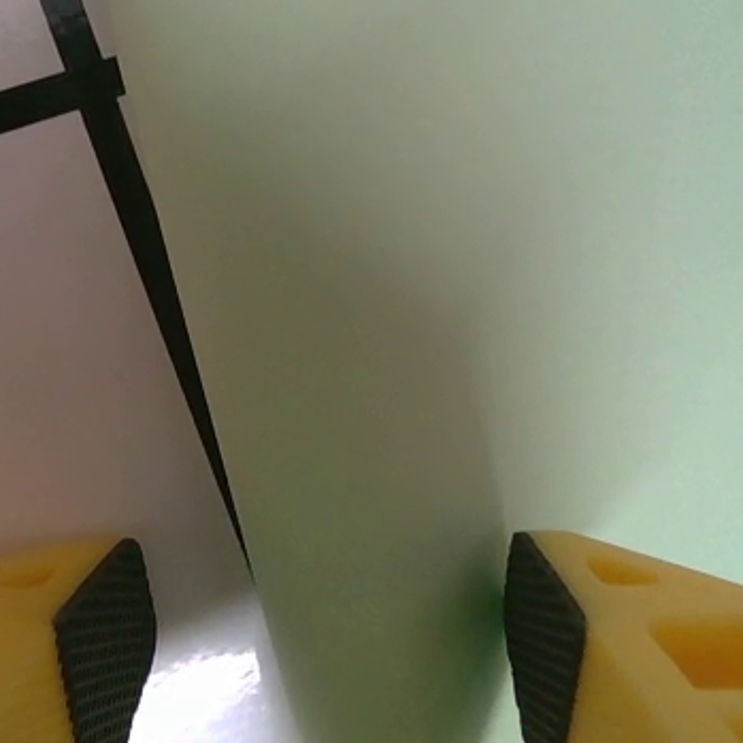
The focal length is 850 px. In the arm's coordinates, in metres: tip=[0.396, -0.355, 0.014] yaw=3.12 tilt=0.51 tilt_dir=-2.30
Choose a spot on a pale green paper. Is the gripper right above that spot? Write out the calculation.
Pale green paper: at (463, 9)
Going straight down, the gripper lands at: (307, 550)
Offset right in the image ≈ 0.018 m
Offset up in the image ≈ 0.062 m
Image right, in the arm's axes = (cos(yaw), sin(yaw)) = (cos(3.12), sin(3.12)) = (-1.000, 0.022)
Image up, in the arm's axes = (-sin(yaw), cos(yaw)) = (-0.022, -1.000)
Move = offset right × image right + offset up × image up = 0.018 × (-1.000, 0.022) + 0.062 × (-0.022, -1.000) = (-0.019, -0.062) m
Target = tip + move = (0.396, -0.355) + (-0.019, -0.062) = (0.377, -0.417) m
Length of the move = √((-0.019)² + (-0.062)²) = 0.065 m
Lined up (within 0.02 m)? 0.065 ≥ 0.02, so no
